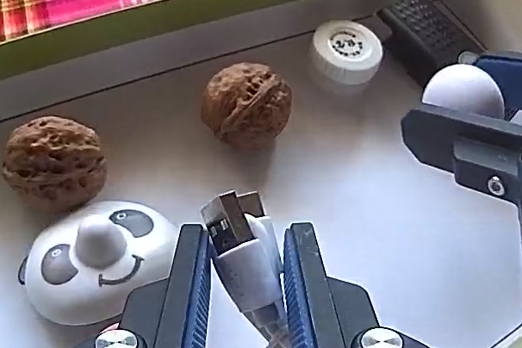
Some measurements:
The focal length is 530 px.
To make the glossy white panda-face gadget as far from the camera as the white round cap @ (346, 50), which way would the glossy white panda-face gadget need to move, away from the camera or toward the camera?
away from the camera
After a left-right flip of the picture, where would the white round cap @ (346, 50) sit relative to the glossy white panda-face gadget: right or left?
left
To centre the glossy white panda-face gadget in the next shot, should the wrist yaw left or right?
left
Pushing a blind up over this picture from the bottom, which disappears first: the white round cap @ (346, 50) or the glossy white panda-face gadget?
the glossy white panda-face gadget
